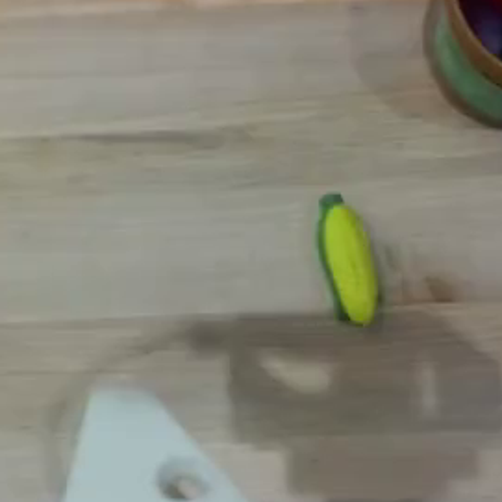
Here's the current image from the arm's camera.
The width of the yellow vegetable near x=351, y=260 is 3.7 cm.
Measured end to end, the yellow vegetable near x=351, y=260 is approximately 9.6 cm.
The straight-line distance between the yellow vegetable near x=351, y=260 and the holder near x=497, y=84 is 15.1 cm.
